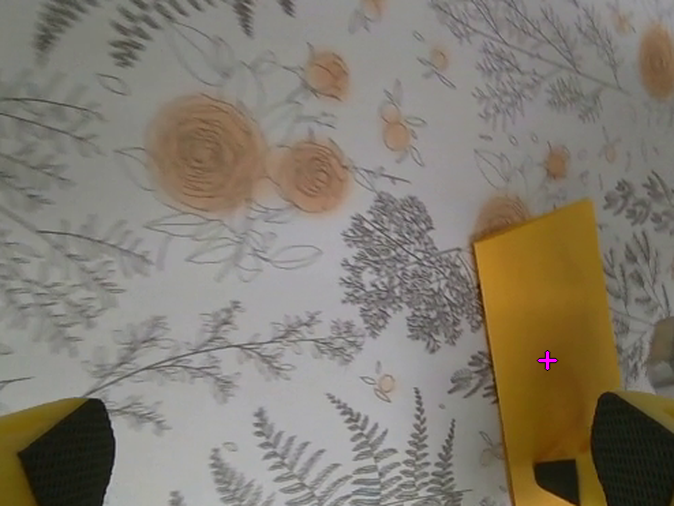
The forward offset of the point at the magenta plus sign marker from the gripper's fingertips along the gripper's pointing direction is 134 millimeters.
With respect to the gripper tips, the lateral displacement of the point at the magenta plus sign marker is 99 millimeters to the right.
